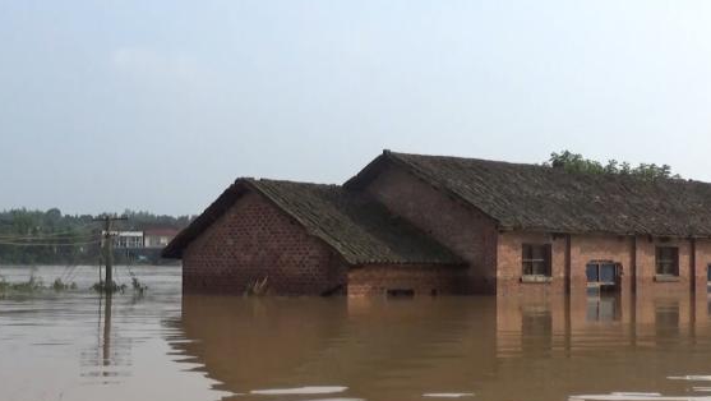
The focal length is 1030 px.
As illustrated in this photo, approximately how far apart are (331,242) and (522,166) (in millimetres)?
12748

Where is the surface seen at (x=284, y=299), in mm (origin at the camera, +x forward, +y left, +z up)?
(27142, 1886, -2610)

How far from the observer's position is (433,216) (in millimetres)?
32437

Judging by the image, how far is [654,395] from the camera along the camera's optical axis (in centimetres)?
914

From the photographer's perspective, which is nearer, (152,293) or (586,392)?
(586,392)

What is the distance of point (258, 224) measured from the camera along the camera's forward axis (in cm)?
3009

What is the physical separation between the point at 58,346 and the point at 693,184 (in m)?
35.5

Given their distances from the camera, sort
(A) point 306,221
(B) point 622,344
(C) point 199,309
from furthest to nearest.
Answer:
(A) point 306,221, (C) point 199,309, (B) point 622,344

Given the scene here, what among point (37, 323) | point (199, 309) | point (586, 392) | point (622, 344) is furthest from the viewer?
point (199, 309)

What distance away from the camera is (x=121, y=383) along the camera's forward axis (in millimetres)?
9646

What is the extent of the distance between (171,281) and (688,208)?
80.3 ft

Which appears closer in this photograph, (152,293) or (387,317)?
(387,317)

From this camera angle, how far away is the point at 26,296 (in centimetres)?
2959

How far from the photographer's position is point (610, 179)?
132 feet

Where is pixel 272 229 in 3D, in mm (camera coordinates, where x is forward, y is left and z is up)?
(29714, 2395, -829)

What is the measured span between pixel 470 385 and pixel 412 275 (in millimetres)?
20724

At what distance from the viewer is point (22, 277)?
183 feet

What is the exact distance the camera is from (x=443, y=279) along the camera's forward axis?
31256 millimetres

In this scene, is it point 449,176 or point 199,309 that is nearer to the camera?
point 199,309

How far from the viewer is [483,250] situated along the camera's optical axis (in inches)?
1220

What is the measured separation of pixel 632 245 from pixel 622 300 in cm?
617

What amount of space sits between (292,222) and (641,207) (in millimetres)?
14703

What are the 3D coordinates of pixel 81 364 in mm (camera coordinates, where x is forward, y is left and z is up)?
(11161, 2978, -1780)
